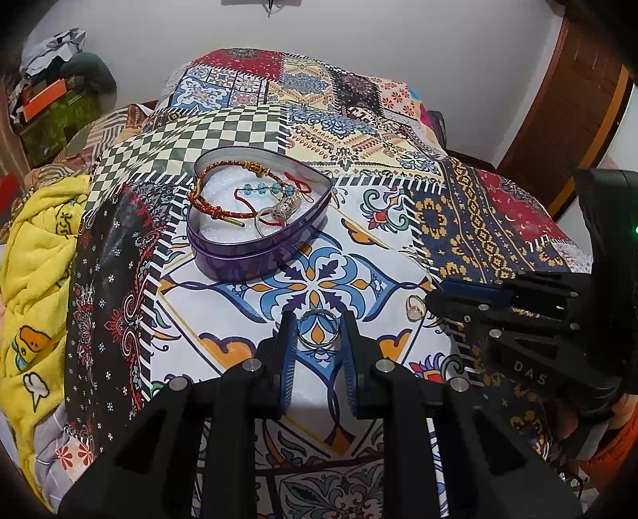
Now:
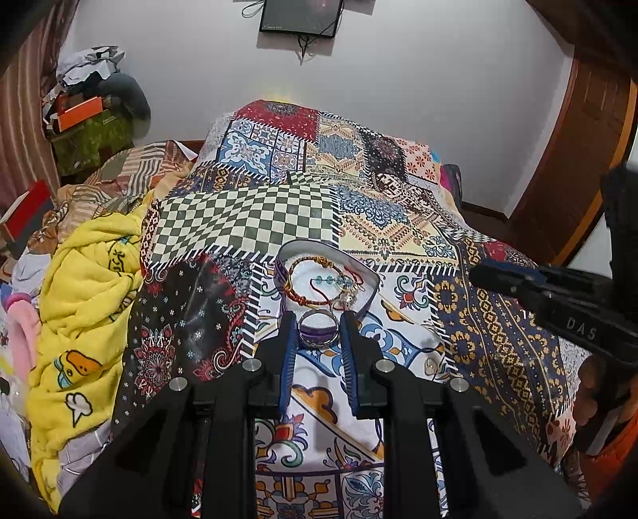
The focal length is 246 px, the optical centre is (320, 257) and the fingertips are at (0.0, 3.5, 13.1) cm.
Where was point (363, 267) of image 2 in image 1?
[312, 174]
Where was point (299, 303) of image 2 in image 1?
[211, 216]
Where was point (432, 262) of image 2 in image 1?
[409, 175]
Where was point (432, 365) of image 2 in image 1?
[418, 307]
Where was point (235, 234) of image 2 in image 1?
[160, 158]
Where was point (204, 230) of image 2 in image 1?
[135, 164]
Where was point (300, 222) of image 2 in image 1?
[239, 138]
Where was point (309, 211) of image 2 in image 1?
[250, 125]
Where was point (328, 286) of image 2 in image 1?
[260, 196]
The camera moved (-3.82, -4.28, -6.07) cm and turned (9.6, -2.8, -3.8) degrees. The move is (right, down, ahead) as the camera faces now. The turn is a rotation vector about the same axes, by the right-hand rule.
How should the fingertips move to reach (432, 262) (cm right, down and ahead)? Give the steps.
Match in image 1: (409, 175)
Lens distortion: too large to triangulate
Depth: about 28.7 cm
Right of the camera: about 14.1 cm
Down from the camera: about 0.7 cm
Offset = (right, down, depth) - fingertips = (14.1, 0.7, 28.7) - (0.0, 3.5, 13.1) = (14.1, -2.8, 15.6) cm
If I closed now, would that point be between the fingertips? no
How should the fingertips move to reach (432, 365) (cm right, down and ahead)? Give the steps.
Match in image 1: (418, 307)
Lens distortion: too large to triangulate
Depth: about 20.8 cm
Right of the camera: about 11.2 cm
Down from the camera: about 10.7 cm
Offset = (right, down, depth) - fingertips = (11.2, 10.7, 20.8) - (0.0, 3.5, 13.1) = (11.2, 7.2, 7.7) cm
If I closed now, would that point be between the fingertips? no
